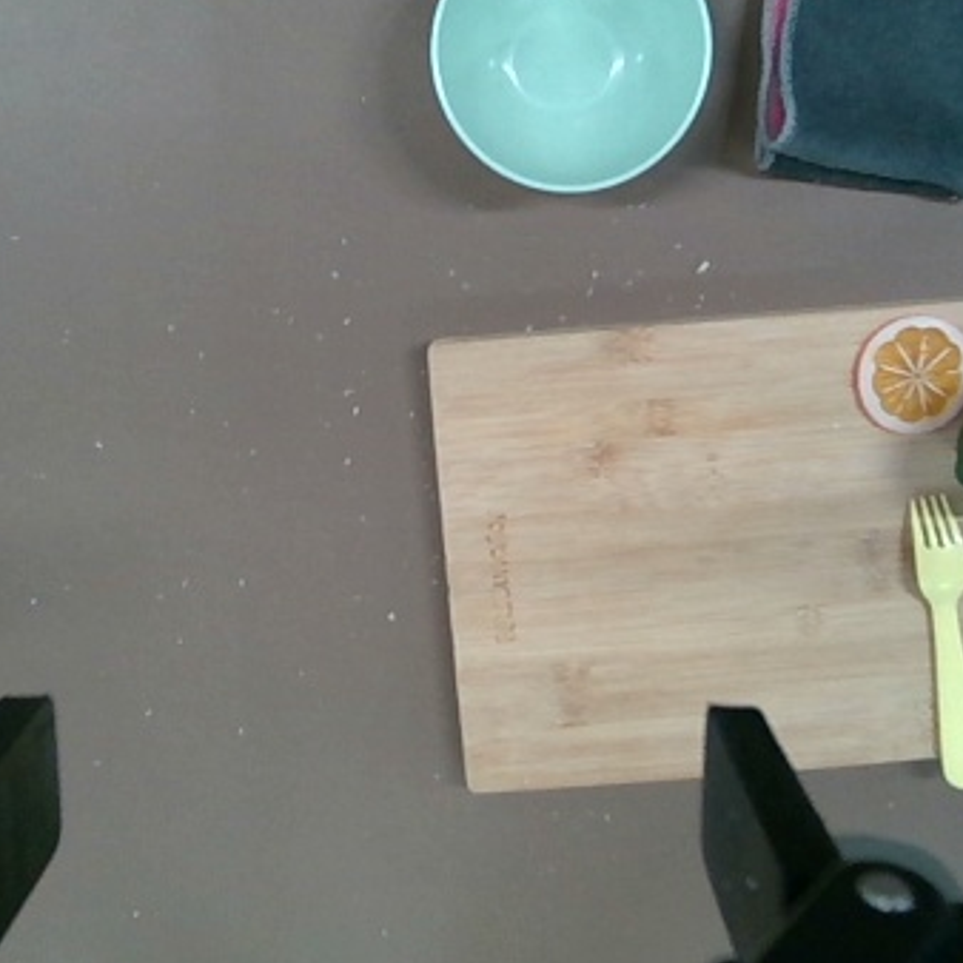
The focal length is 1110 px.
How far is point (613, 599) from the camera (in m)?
0.552
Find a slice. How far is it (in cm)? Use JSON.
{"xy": [915, 368], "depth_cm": 52.7}
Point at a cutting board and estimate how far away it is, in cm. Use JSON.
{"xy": [673, 497], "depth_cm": 54.3}
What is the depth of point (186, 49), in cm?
52.5
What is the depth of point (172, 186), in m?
0.536
